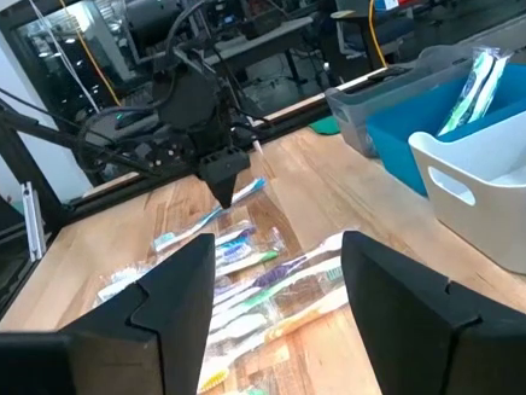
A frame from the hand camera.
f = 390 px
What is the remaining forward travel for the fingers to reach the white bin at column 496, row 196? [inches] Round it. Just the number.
5
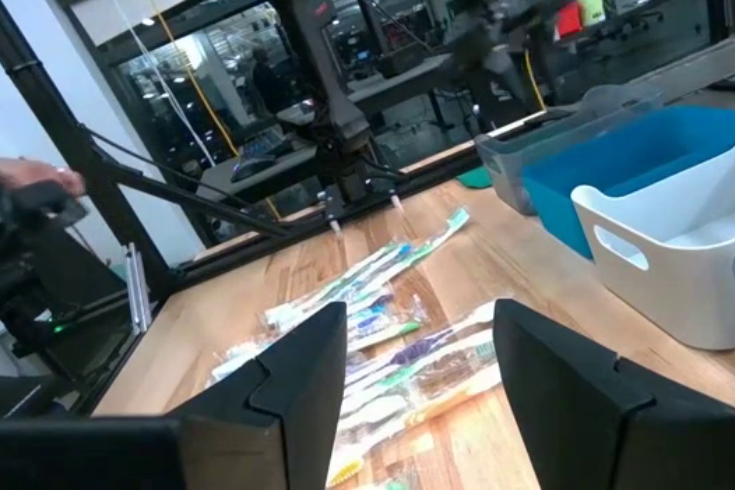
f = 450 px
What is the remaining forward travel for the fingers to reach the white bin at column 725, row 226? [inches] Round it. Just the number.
10
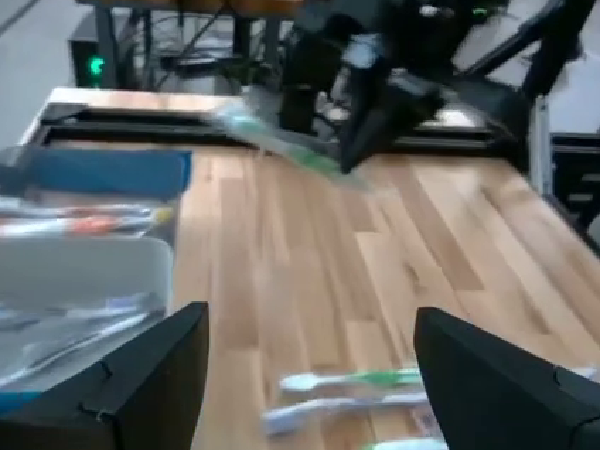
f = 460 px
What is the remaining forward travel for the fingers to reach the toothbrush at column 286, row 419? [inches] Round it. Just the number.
8
